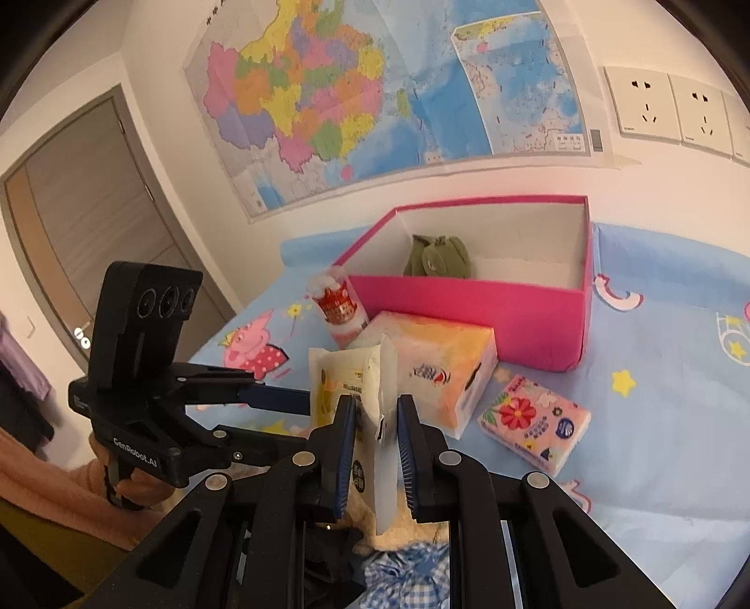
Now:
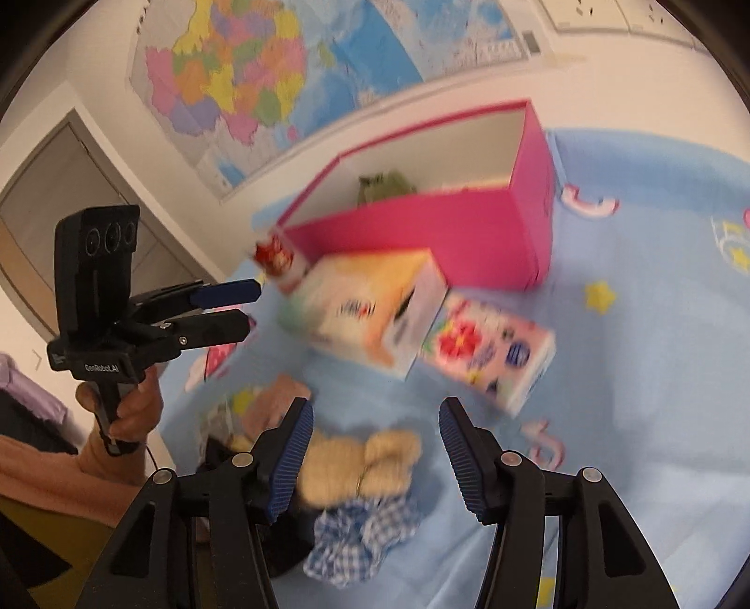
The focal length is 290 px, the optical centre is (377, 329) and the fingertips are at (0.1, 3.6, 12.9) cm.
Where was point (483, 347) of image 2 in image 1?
[537, 421]
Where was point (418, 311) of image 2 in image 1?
[478, 381]
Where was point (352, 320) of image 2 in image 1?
[427, 384]
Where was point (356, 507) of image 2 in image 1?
[417, 550]
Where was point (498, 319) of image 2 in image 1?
[549, 398]
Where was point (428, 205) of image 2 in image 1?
[502, 290]
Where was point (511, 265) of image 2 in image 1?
[559, 351]
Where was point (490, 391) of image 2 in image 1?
[542, 457]
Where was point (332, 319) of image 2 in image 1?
[404, 380]
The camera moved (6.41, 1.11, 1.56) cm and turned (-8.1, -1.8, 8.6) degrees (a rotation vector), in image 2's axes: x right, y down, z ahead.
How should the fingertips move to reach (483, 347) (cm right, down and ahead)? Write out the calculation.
Match in image 1: (537, 421)
Lens distortion: too large to triangulate
Depth by eye ≈ 16.3 cm
Right of the camera ≈ 6.3 cm
Down from the camera ≈ 1.1 cm
From the fingertips = (right, down, depth) − fingertips = (6.3, 1.1, 16.3) − (0.1, 3.6, 12.9) = (6.2, -2.5, 3.4) cm
If I closed now, would that point be between the fingertips? no
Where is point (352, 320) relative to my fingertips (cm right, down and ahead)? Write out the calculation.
Match in image 1: (427, 384)
Lens distortion: small
Without the rotation = (427, 384) rotated by (8.1, 1.8, -8.6) degrees = (440, 334)
Shift in x = 440 − 352 = 88 px
Pixels from centre = 440 − 377 = 63 px
Depth = (focal length × move right − pixels from centre × move ahead) ÷ shift = (290 × 6.41 − 63 × 1.56) ÷ 88 = (1858.9 − 98.28) ÷ 88 = 1760.62 ÷ 88 = 20.0 cm
Right of the camera = (x − centre x) × depth ÷ focal length = (352 − 377) × 20.0 ÷ 290 = -1.7 cm
Down from the camera = (y − centre y) × depth ÷ focal length = (320 − 329) × 20.0 ÷ 290 = -0.6 cm
From the fingertips = (right, down, depth) − fingertips = (-1.7, -0.6, 20.0) − (0.1, 3.6, 12.9) = (-1.8, -4.2, 7.1) cm
If I closed now, would that point be between the fingertips? no
